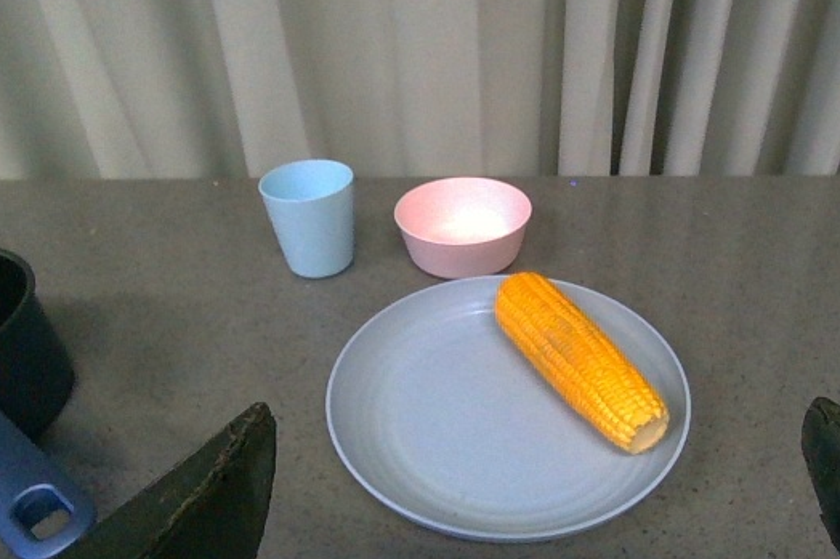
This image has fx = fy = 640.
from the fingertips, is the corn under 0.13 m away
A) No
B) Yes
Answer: A
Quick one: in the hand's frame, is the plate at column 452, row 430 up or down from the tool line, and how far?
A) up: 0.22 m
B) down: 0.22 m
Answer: B
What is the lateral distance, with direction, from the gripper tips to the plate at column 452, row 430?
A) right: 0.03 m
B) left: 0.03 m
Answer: B
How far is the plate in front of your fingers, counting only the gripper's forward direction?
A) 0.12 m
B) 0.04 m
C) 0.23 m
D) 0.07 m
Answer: C
